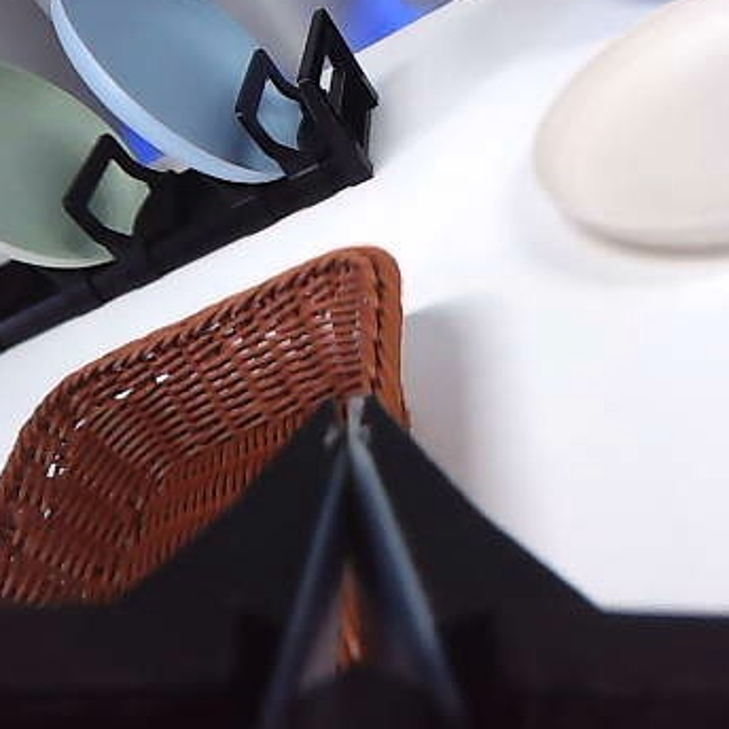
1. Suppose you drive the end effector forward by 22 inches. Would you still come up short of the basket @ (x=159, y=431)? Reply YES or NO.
NO.
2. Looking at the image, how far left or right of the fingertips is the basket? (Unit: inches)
Best guess: 3.5 inches to the left.
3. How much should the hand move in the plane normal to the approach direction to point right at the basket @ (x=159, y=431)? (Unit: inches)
It's 3.5 inches to the left and 6.9 inches down in the gripper's frame.
